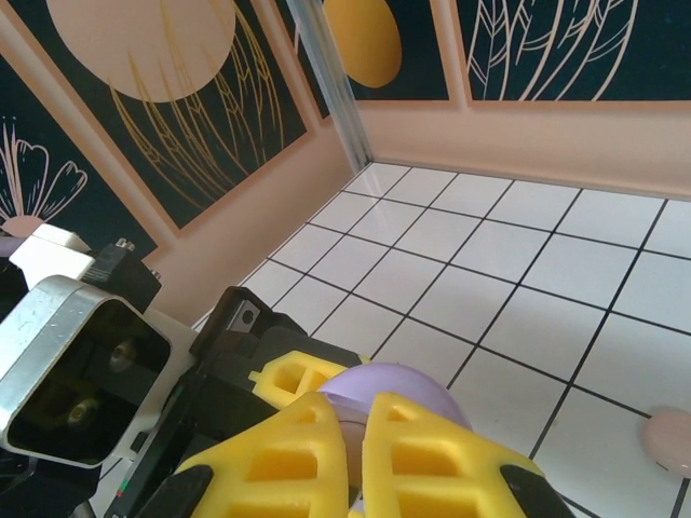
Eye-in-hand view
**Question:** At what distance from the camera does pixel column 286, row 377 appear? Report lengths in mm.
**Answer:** Approximately 151 mm.

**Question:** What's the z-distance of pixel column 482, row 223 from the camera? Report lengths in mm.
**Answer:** Estimated at 618 mm.

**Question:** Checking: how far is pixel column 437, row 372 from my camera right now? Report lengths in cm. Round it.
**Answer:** The depth is 47 cm.

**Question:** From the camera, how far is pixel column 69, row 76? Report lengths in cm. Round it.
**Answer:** Maybe 54 cm.

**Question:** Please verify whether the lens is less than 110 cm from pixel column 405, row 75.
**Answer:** Yes.

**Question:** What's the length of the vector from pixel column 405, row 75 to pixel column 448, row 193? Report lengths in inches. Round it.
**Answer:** It comes to 8 in.

